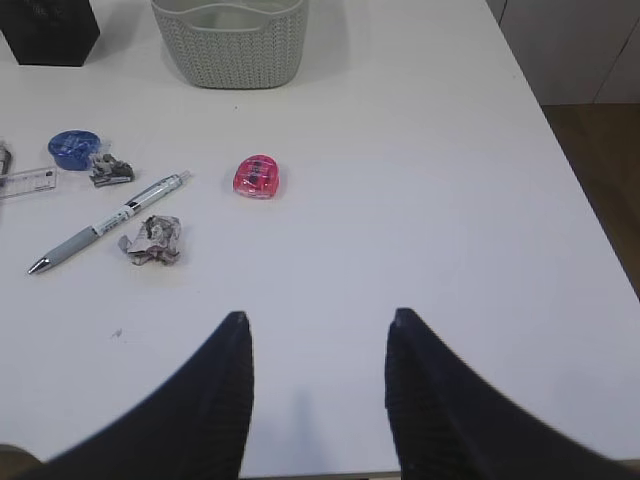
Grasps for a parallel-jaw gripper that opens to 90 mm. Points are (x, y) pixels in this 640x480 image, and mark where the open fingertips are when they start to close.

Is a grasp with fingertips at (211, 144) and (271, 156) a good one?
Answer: No

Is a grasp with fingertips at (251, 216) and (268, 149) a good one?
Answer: Yes

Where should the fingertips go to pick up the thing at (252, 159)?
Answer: [[221, 185], [290, 177]]

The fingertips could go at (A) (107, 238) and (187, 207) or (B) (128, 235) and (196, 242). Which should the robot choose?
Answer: B

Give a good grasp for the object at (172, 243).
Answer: [[114, 259], [197, 227]]

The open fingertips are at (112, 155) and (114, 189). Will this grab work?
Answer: Yes

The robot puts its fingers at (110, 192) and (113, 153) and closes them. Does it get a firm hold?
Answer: Yes

